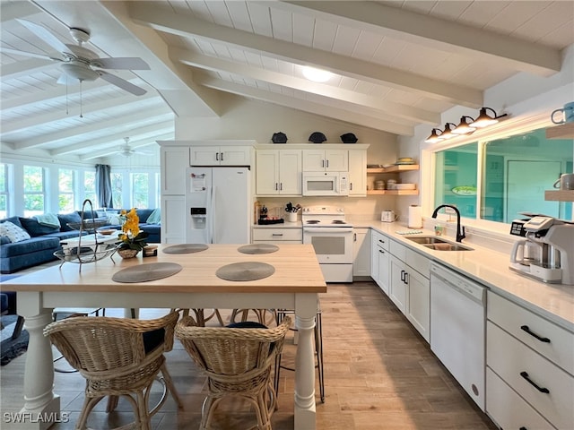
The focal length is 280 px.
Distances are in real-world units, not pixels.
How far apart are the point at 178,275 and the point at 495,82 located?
2.86m

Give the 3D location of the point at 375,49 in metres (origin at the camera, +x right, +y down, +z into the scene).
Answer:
(0.72, -1.34, 2.25)

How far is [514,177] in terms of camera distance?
7.81 feet

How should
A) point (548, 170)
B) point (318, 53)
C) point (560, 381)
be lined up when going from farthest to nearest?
point (318, 53), point (548, 170), point (560, 381)

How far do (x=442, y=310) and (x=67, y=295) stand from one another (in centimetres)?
244

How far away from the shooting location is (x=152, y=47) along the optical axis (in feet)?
8.70

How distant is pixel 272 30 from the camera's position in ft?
7.59

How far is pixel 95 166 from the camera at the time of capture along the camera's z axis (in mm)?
8578

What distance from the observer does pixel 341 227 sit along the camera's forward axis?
4.00 m

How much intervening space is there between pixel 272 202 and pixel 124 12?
3.06 metres

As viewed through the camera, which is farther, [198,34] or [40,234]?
[40,234]

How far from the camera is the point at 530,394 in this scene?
1.27 meters

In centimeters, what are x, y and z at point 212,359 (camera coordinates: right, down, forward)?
(-34, 66, 126)

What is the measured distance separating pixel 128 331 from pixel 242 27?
2.44 m

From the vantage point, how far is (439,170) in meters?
3.72

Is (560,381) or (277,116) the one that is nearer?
(560,381)

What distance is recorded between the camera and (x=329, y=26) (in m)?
2.09

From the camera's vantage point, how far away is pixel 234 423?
1.67m

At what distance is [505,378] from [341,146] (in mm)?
3499

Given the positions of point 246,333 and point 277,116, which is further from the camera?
point 277,116

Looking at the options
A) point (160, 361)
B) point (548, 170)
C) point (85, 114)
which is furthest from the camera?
point (85, 114)

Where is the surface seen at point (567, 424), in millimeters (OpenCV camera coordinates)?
(1111, 830, 1101)

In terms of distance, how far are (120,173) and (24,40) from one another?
21.7ft
